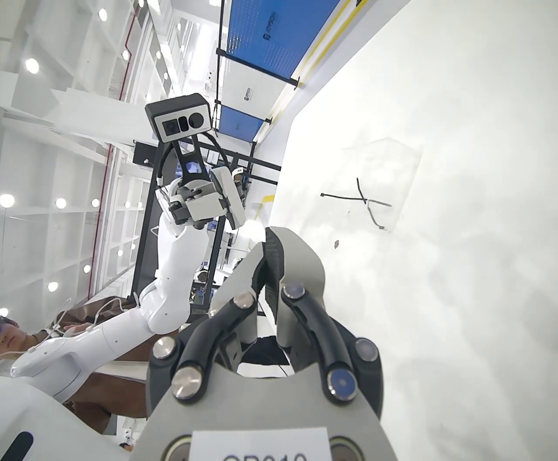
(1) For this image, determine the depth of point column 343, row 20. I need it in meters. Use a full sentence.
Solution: Point column 343, row 20 has a depth from the camera of 1.55 meters.
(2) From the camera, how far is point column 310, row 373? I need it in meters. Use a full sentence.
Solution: From the lens, point column 310, row 373 is about 0.06 meters away.
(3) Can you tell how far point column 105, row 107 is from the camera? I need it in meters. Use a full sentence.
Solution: From the viewpoint of this photo, point column 105, row 107 is 2.48 meters away.
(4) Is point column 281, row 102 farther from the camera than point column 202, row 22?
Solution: nope
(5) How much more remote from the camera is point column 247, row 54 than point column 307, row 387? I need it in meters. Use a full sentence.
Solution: Point column 247, row 54 sits deeper in the scene than point column 307, row 387, by 2.00 meters.
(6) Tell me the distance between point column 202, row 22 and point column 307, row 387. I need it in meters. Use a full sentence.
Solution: The 3D distance between point column 202, row 22 and point column 307, row 387 comes to 6.01 meters.
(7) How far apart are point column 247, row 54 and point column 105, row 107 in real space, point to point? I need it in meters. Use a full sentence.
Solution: The direct distance between point column 247, row 54 and point column 105, row 107 works out to 1.88 meters.
